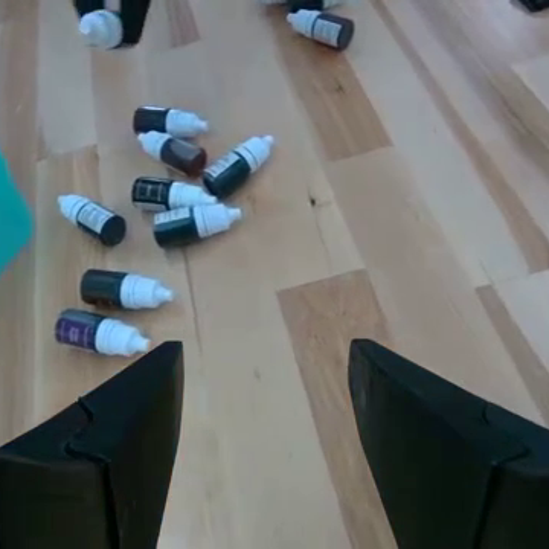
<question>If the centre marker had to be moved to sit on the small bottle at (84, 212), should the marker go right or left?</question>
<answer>left</answer>
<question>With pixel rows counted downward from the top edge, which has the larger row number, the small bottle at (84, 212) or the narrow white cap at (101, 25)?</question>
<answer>the small bottle</answer>
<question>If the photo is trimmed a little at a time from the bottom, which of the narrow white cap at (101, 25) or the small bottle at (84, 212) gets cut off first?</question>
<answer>the small bottle</answer>
